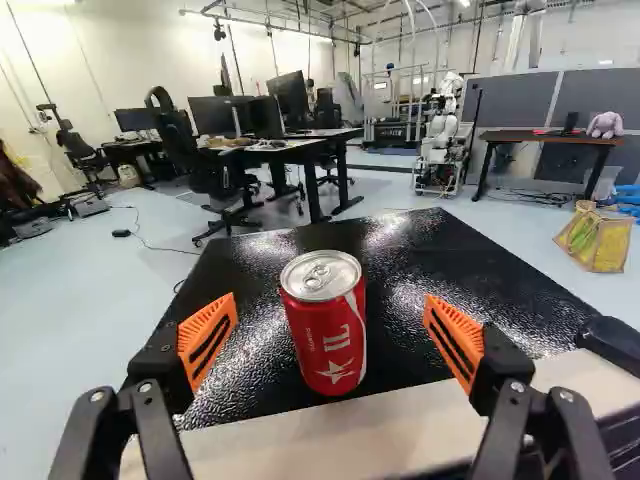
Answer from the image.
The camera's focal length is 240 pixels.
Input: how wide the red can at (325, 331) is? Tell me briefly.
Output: Just about 5.2 cm.
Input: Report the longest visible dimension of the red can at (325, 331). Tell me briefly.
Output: 11.5 cm.
